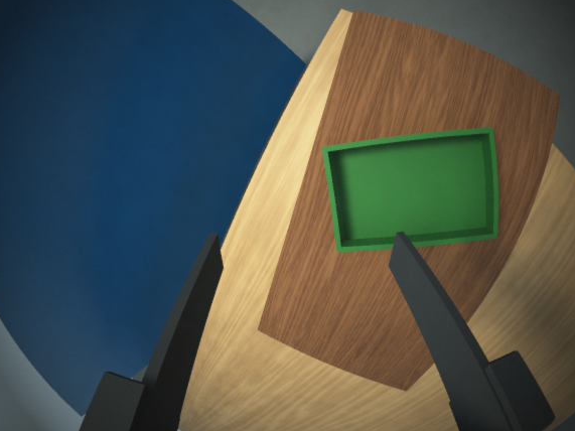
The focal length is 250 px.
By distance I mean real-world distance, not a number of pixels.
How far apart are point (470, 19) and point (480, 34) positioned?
0.076 m

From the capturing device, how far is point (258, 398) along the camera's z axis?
1.716ft

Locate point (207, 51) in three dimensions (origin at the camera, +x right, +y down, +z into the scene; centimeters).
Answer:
(-18.9, -37.9, 47.0)

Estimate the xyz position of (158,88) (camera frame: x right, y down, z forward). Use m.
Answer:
(-0.276, -0.267, 0.428)

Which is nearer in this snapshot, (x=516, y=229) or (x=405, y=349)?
(x=516, y=229)

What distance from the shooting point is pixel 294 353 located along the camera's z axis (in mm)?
427

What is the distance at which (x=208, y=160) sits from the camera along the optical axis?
76.3 centimetres

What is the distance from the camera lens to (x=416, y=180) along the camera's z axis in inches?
10.84

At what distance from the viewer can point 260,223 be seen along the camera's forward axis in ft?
1.248

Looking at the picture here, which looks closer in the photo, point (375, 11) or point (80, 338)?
point (80, 338)

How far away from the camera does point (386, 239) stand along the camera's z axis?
299 millimetres

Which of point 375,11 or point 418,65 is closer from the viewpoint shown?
point 418,65

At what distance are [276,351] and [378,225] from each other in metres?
0.325

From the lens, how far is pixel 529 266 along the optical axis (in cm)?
23.2

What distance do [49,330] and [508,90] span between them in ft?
3.654

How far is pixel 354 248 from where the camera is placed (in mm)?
299

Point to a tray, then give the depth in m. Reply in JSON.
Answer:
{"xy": [414, 189], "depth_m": 0.279}

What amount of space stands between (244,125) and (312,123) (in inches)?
22.30
